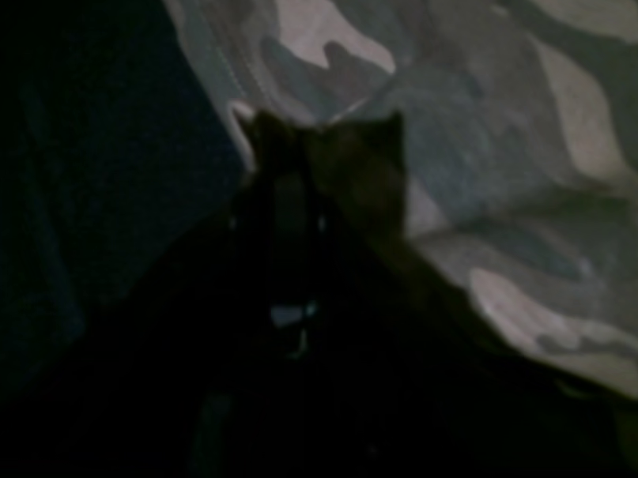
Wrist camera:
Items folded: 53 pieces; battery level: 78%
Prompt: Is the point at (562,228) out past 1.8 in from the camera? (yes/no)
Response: yes

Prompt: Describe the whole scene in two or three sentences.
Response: This is a very dark close-up of fabric, with a grey and pale camouflage-patterned cloth at the upper right and a dark blue surface on the left. A dark shape, probably part of the gripper and its shadow, fills the lower middle. Much of the lower part is too dark to make out.

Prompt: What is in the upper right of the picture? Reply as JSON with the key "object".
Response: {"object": "camouflage-patterned cloth"}

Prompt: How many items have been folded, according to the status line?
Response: The status line says 53 pieces have been folded.

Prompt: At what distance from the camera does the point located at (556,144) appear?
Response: 4.4 in

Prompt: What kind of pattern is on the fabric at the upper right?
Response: It has a camouflage-style pattern of irregular grey and pale patches.

